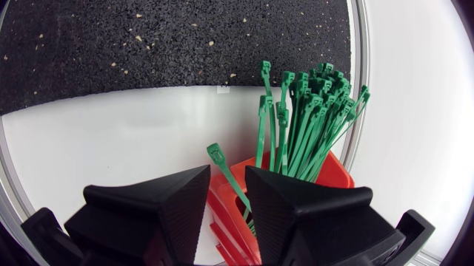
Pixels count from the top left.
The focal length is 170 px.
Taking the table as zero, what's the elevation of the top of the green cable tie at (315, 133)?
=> 0.093 m
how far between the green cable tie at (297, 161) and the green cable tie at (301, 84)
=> 0.066 m
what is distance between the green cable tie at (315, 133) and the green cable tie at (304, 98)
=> 0.034 m
